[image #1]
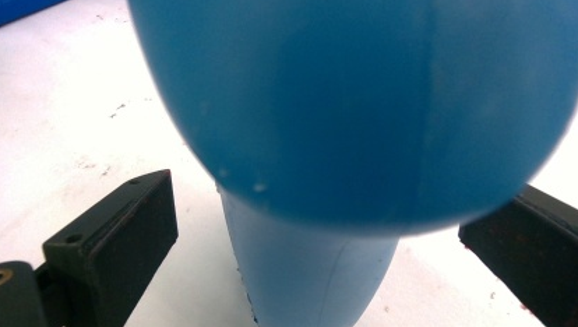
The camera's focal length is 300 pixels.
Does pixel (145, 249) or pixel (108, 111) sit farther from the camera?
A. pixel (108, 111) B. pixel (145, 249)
A
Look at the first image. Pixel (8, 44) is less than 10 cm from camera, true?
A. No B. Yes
A
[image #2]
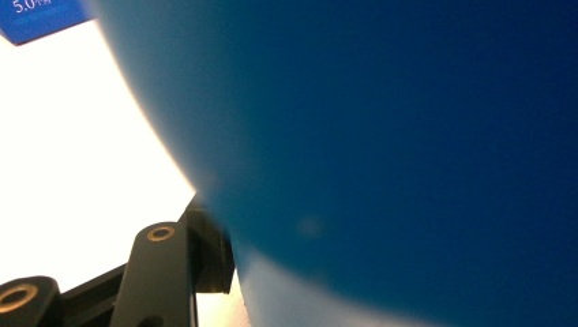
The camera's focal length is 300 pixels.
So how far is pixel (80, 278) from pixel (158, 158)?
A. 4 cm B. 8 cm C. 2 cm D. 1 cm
B
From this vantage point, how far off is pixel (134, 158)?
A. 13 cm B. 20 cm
B
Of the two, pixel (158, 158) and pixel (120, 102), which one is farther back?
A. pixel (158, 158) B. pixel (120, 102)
B
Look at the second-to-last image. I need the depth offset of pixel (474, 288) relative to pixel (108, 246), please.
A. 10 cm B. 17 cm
A
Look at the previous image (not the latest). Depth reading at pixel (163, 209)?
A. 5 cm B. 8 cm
B
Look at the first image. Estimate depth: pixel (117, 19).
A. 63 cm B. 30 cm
B
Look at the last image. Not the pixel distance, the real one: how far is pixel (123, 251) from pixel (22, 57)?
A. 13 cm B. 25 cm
B
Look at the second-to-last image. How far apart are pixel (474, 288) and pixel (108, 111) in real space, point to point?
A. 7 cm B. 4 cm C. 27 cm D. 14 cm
C
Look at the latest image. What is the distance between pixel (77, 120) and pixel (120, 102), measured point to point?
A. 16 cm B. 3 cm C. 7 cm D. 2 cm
B
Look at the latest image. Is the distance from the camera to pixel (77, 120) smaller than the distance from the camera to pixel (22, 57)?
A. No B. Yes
B
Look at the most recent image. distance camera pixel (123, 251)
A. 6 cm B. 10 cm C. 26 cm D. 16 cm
D
